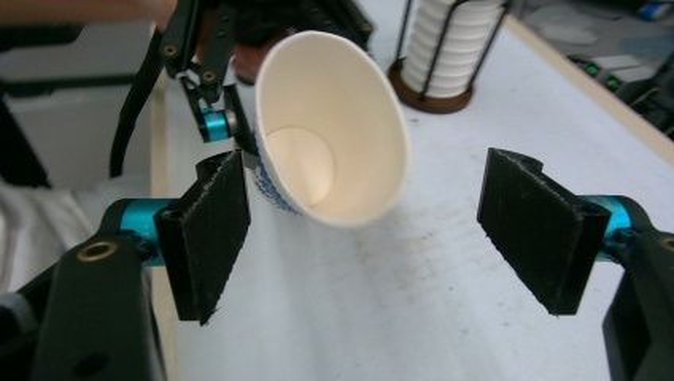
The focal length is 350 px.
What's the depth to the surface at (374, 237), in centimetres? 28.6
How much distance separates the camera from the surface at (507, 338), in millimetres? 242
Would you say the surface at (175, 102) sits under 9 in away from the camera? No
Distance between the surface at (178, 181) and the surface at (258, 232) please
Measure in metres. 0.092
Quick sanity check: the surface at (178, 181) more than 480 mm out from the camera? No
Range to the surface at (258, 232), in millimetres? 281
